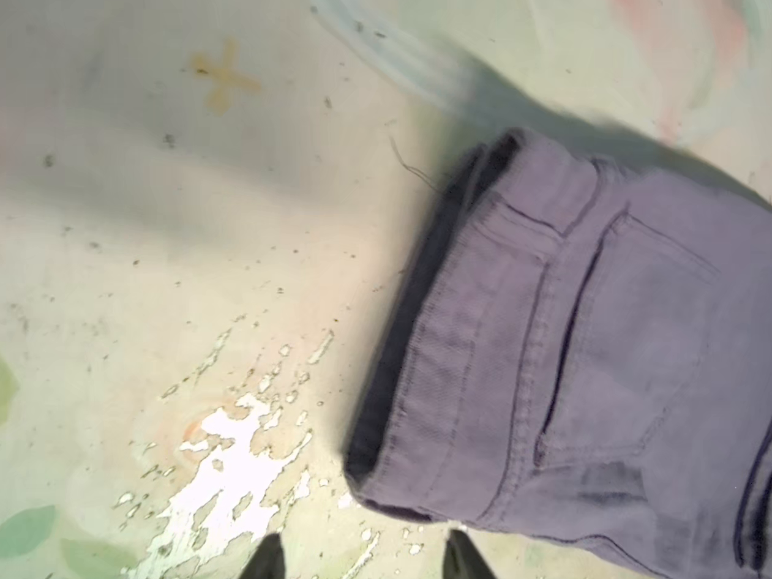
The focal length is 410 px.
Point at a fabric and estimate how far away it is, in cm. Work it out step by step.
Position in the image: (641, 389)
Endpoints: (647, 574), (760, 206)
Size in pixels = sqrt((760 - 647)^2 + (574 - 206)^2) = 385 px
Actual size: about 23.6 cm
Depth = focal length * actual size / size in pixels = 410 * 23.6 / 385 = 25.1 cm
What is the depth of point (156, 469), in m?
0.173
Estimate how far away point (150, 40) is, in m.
0.140
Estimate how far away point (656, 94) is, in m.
0.228
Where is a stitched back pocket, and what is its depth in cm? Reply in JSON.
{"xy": [637, 330], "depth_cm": 22.1}
